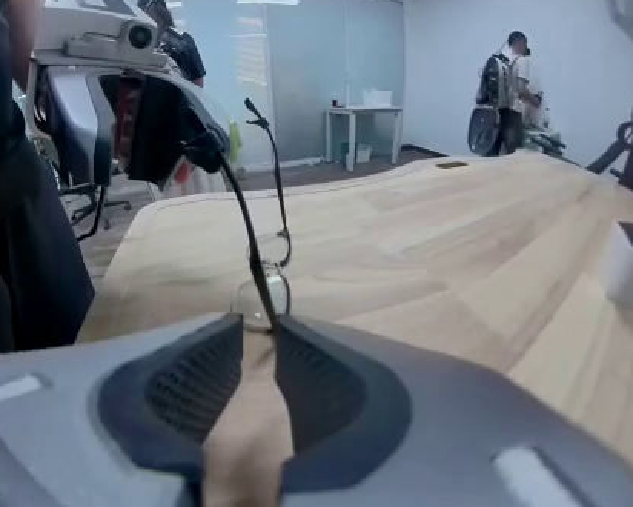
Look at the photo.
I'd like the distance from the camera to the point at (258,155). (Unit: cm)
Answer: 272.8
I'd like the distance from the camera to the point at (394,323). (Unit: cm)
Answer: 18.9
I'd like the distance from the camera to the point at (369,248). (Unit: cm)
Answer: 26.7
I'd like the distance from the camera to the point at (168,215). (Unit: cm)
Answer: 30.5
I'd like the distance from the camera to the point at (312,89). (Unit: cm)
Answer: 254.9
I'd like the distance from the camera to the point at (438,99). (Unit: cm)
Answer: 288.4
